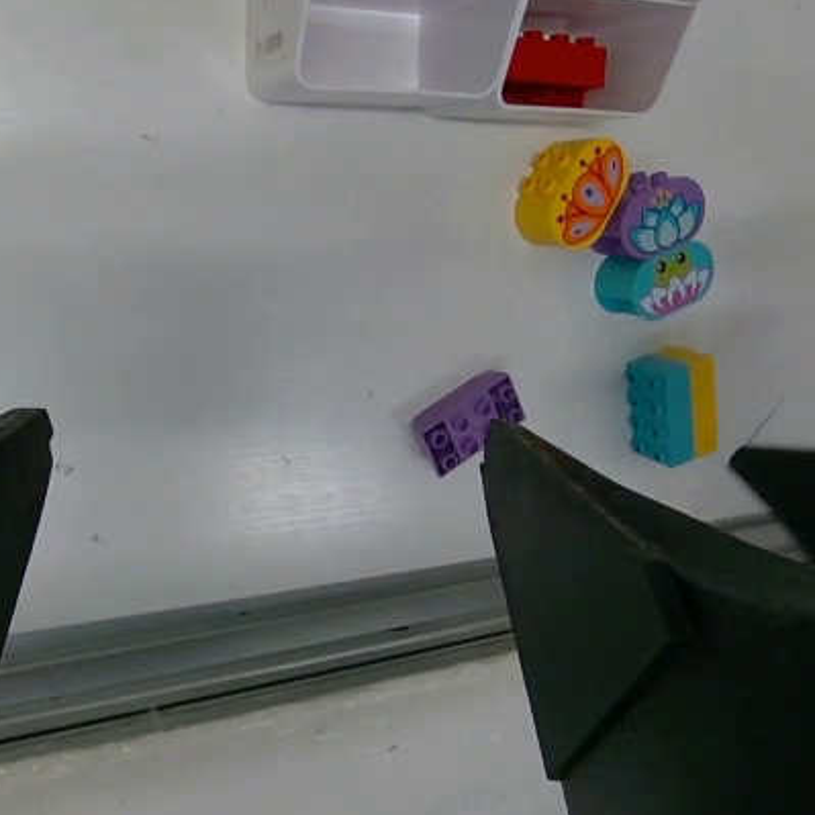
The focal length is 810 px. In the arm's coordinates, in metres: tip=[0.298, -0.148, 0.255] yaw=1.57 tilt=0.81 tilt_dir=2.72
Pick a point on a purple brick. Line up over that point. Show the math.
Purple brick: pixel (450, 429)
Spot straight below the gripper: (76, 302)
Gap right in the picture ≈ 0.195 m
Gap up in the picture ≈ -0.076 m
Picture right, in the arm's axes = (cos(yaw), sin(yaw)) = (cos(1.57), sin(1.57)) = (0.001, 1.000)
Picture up, in the arm's axes = (-sin(yaw), cos(yaw)) = (-1.000, 0.001)
Move = gap right · picture right + gap up · picture up = 0.195 · (0.001, 1.000) + (-0.076) · (-1.000, 0.001) = (0.076, 0.195) m
Target = tip + move = (0.298, -0.148) + (0.076, 0.195) = (0.374, 0.047) m
Distance to move = √(0.076² + 0.195²) = 0.209 m
Lined up to begin with (within 0.02 m)? 0.209 ≥ 0.02, so no
